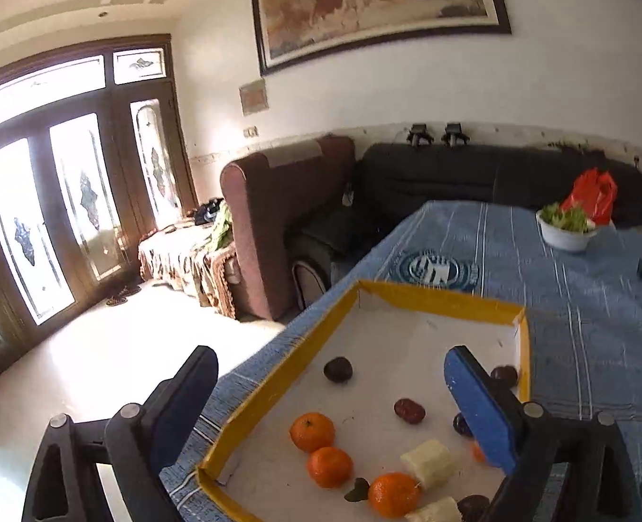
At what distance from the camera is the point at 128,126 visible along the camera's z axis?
2.279 m

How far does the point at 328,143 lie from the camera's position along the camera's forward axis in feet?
5.586

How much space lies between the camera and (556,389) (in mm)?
212

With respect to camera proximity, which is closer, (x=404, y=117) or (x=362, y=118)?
(x=404, y=117)

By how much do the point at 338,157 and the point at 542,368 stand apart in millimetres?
1700

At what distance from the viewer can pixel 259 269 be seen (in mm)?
1470

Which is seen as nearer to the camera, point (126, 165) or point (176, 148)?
point (126, 165)

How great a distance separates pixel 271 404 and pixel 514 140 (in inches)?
71.31

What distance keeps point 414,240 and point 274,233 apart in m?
0.999

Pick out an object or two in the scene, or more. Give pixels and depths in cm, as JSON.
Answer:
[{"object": "brown armchair", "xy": [286, 212], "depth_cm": 148.5}, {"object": "yellow-rimmed tray", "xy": [433, 296], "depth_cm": 35.2}]

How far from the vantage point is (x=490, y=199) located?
4.374 feet

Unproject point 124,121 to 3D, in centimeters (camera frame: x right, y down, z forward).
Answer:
(-201.3, -142.3, 222.3)

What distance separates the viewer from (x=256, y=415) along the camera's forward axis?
239 mm

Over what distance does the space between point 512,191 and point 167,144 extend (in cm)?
321.9

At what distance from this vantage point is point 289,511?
163 mm

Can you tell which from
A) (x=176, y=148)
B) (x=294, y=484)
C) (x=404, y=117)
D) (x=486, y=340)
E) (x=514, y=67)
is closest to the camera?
(x=294, y=484)

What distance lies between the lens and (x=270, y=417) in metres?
0.249

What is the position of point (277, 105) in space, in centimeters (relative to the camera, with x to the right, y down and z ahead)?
(-36.3, -127.8, 213.8)
